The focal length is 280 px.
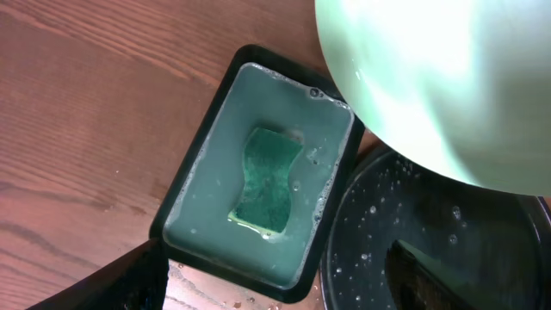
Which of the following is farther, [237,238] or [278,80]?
[278,80]

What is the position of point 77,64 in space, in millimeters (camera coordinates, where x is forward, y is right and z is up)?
(357, -259, 118)

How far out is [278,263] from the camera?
0.344 m

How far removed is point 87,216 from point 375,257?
0.359 m

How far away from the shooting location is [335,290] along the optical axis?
0.350 metres

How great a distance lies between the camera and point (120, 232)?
1.069 ft

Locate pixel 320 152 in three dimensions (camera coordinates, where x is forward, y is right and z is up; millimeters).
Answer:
(379, 58, 4)

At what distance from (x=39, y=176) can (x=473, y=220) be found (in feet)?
1.875

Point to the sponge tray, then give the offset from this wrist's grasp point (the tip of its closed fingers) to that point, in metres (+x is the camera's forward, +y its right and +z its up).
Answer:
(197,164), offset (0.253, -0.099, 0.023)

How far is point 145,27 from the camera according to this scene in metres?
0.382

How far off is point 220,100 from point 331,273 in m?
0.263

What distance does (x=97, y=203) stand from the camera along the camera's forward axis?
32.8 centimetres

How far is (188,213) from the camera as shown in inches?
13.27

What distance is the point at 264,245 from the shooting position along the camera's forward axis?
345 mm

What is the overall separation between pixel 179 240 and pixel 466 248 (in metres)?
0.388

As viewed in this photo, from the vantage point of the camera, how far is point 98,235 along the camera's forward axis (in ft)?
1.055

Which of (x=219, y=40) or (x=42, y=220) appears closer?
(x=42, y=220)
